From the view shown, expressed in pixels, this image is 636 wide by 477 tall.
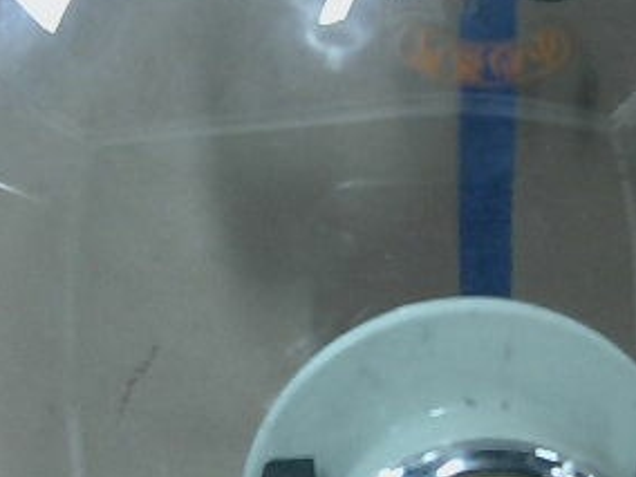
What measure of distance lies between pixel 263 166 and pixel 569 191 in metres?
0.057

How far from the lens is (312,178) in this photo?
0.195 m

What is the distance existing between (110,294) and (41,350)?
18 millimetres

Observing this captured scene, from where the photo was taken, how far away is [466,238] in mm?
195

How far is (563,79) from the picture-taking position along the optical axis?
7.32 inches

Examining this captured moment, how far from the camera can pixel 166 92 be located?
19.3 centimetres

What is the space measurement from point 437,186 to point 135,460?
3.22 inches

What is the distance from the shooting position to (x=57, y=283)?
0.203 m

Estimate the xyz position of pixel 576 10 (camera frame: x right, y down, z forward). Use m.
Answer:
(0.046, -0.040, 0.183)

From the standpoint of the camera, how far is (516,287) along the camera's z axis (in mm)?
196

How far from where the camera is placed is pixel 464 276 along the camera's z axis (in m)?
0.197

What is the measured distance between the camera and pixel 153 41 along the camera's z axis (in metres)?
0.191

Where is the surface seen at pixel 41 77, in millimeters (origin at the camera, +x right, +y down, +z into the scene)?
(-50, -29, 195)

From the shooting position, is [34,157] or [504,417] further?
[34,157]

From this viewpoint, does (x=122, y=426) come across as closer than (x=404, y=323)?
No

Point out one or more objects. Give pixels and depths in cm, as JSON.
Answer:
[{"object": "lid", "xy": [119, 182], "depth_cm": 19.8}]

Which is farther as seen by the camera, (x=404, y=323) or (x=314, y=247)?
(x=314, y=247)

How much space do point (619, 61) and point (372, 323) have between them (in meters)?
0.070
